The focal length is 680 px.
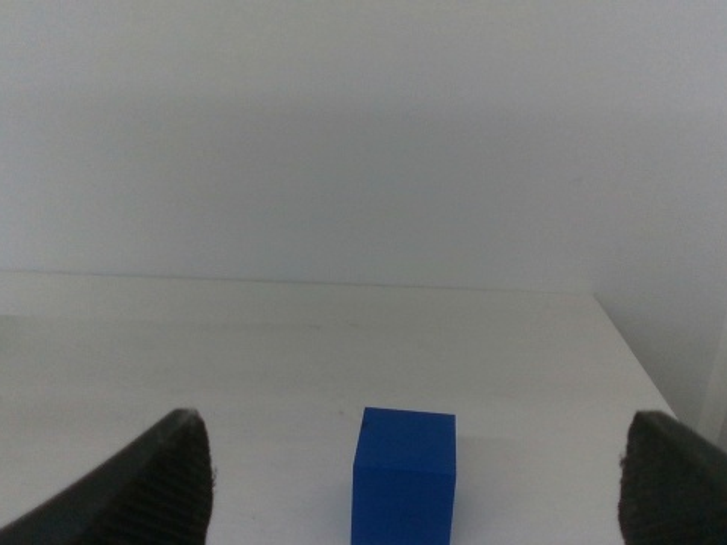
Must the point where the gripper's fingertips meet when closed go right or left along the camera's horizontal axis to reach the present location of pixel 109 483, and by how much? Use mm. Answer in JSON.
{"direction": "left", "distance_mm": 42}

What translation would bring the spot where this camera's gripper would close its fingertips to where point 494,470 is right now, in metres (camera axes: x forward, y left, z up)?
(0.292, -0.070, -0.086)

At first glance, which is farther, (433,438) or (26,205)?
(26,205)

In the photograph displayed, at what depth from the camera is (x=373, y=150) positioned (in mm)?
616

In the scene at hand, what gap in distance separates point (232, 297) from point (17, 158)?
0.231 metres

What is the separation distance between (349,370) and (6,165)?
37.5cm

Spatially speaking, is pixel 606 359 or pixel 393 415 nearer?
pixel 393 415

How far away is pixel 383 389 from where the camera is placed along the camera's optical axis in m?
0.491

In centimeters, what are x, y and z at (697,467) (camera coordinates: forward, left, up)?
(9.3, -4.6, -2.7)

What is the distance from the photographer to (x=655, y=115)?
59.8cm

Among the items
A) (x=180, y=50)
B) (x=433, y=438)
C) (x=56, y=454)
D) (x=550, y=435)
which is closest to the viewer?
(x=433, y=438)

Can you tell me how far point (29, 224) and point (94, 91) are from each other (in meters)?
0.147

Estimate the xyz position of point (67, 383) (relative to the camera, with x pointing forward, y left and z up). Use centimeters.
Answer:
(48.4, 20.7, -7.8)

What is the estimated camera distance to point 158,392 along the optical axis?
1.561 feet

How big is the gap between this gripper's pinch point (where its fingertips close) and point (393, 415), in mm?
249

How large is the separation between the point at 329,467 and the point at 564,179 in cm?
35.7

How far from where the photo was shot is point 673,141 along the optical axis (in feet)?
1.991

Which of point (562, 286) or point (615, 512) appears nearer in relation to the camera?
point (615, 512)

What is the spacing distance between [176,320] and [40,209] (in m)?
0.186

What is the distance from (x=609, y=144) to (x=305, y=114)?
27.2cm

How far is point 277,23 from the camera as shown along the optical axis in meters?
0.578

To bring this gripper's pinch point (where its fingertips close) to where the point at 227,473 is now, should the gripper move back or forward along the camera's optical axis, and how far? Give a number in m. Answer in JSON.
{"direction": "forward", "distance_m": 0.281}

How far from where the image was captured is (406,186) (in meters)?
0.628

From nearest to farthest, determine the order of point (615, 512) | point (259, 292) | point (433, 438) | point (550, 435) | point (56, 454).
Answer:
point (433, 438), point (615, 512), point (56, 454), point (550, 435), point (259, 292)

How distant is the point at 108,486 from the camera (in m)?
0.088

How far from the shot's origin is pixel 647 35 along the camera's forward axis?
1.882 feet

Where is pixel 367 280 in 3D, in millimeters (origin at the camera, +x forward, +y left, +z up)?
(665, -4, -8)
